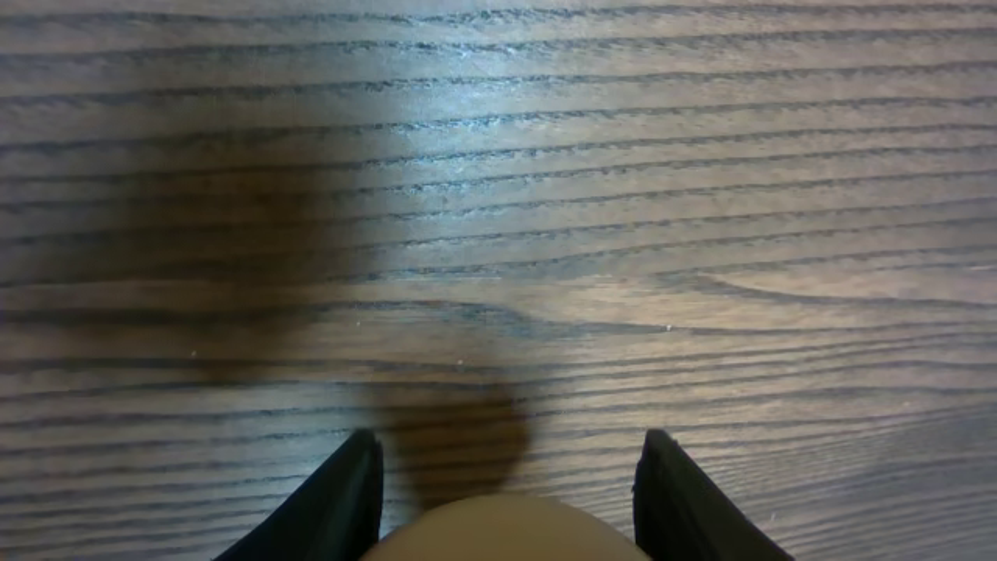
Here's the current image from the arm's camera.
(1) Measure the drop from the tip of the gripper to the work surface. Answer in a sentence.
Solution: The tips are 1.2 inches up.
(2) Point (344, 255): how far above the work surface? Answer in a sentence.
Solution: It's 0.0 inches up.
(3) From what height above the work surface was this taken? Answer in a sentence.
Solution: The camera is at 4.4 inches.
